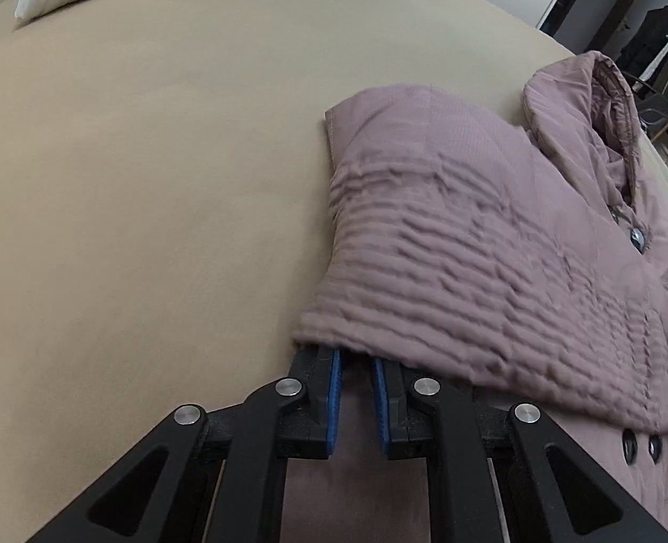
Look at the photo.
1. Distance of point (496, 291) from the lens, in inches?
~4.5 inches
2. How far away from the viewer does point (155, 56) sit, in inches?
~7.3 inches
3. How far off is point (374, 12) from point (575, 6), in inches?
~169.4 inches
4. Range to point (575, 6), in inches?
~82.7 inches
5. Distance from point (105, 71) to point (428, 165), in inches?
~9.4 inches
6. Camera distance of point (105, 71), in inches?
~6.6 inches
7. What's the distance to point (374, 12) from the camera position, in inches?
~12.8 inches
